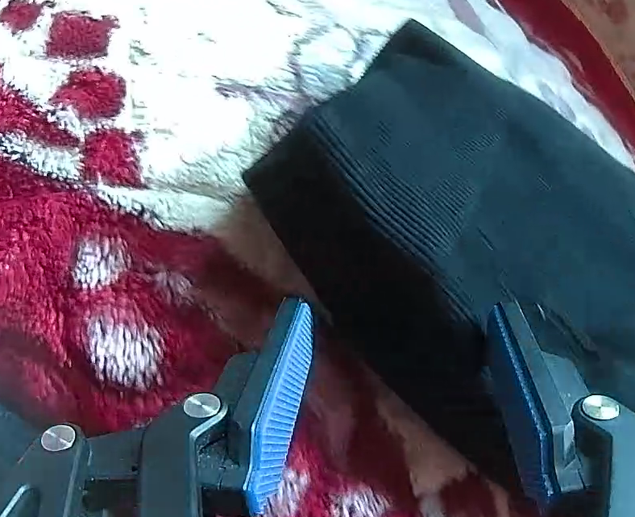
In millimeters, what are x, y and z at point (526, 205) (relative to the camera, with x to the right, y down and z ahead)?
(69, -17, 152)

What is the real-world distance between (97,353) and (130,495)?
0.059m

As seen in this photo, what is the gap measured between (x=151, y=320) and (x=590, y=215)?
0.153m

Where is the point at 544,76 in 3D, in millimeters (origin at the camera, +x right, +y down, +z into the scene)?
(150, -121, 290)

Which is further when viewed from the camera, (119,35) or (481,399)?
(119,35)

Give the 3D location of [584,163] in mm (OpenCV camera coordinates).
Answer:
(103, -35, 169)

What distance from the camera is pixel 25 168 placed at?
0.134 metres

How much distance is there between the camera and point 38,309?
0.409ft

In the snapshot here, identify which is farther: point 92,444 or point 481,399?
point 481,399

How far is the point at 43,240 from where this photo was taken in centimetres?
13.0

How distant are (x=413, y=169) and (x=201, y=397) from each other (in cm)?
8.3

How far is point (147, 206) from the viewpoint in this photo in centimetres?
14.4

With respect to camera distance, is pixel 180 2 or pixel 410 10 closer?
pixel 180 2

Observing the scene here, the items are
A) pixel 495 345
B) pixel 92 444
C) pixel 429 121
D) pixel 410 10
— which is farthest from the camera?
pixel 410 10

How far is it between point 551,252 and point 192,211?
4.62 inches

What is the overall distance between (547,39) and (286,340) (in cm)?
36.7

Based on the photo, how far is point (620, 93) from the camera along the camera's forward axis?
37.7 cm

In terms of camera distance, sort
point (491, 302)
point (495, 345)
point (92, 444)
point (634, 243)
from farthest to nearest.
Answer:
1. point (634, 243)
2. point (491, 302)
3. point (495, 345)
4. point (92, 444)

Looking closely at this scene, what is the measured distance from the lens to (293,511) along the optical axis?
0.129 metres

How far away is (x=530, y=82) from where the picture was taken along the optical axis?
0.270m

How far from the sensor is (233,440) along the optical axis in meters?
0.079

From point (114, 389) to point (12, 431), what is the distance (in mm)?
35

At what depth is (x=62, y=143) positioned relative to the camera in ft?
0.460
